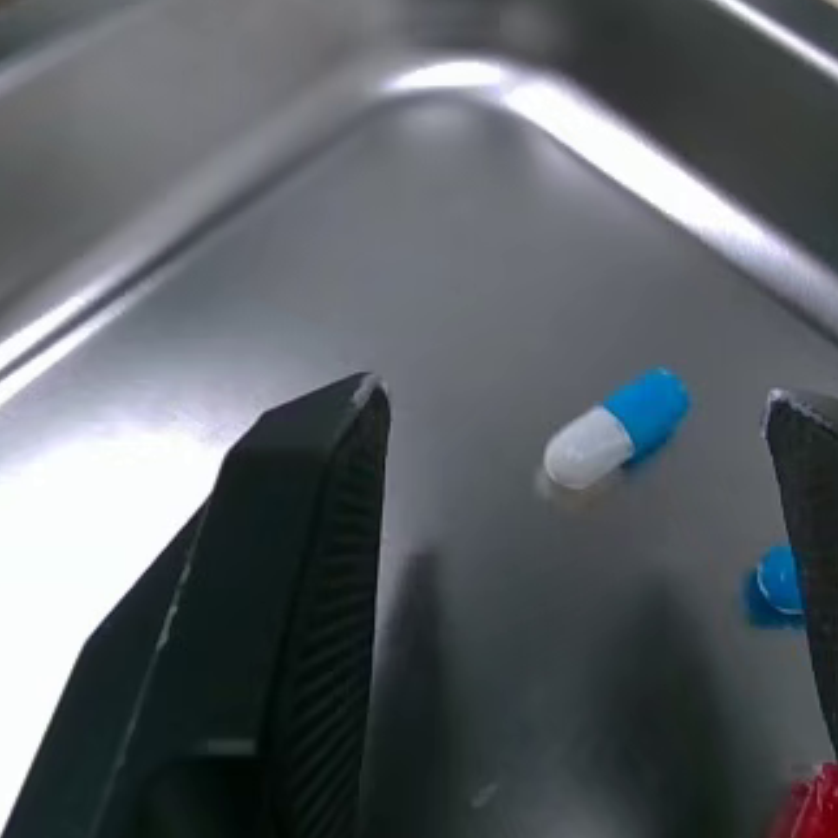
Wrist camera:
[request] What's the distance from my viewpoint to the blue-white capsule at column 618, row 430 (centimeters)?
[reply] 12.4 centimeters
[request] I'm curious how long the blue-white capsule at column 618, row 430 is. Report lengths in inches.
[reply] 0.8 inches
